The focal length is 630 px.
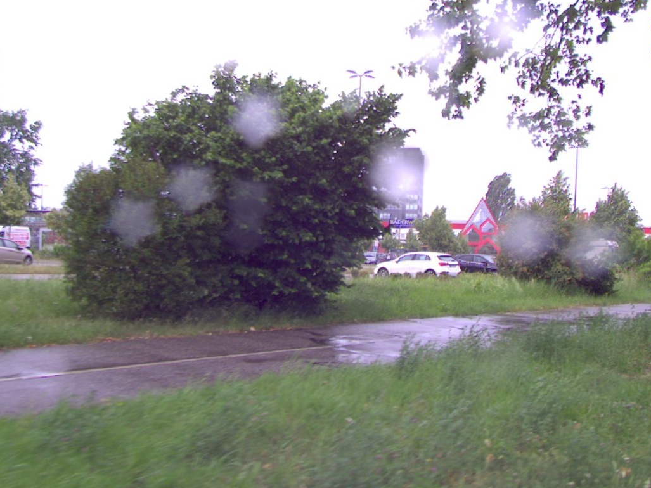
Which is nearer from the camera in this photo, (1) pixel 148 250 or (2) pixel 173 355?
(2) pixel 173 355

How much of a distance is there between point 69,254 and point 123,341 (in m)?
2.63

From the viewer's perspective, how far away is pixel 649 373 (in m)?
7.32

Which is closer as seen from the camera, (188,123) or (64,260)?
(64,260)

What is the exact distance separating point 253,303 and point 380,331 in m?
3.38

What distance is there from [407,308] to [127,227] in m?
7.27

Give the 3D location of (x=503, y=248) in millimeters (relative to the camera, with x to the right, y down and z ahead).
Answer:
(6477, 153, 23186)

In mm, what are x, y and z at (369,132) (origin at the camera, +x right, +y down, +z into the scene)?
(896, -2206, 13104)

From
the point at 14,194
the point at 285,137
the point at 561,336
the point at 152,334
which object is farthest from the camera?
the point at 14,194

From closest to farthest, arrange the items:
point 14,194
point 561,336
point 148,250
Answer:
point 561,336, point 148,250, point 14,194

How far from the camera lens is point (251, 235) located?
13.3 meters

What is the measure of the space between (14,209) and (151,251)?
1582 inches

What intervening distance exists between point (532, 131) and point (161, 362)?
29.7 ft

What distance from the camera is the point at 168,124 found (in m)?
11.9

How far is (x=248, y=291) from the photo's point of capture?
1268 centimetres

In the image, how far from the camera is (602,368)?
6.82 meters

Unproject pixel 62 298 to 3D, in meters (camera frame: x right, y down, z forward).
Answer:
(-5.21, 1.04, 12.25)

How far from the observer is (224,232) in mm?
11428

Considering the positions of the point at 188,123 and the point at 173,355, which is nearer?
the point at 173,355

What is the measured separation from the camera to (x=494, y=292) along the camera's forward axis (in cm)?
1936

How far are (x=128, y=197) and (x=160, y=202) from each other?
532 millimetres

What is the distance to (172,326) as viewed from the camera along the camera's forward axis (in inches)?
416

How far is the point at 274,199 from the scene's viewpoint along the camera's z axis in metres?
12.1
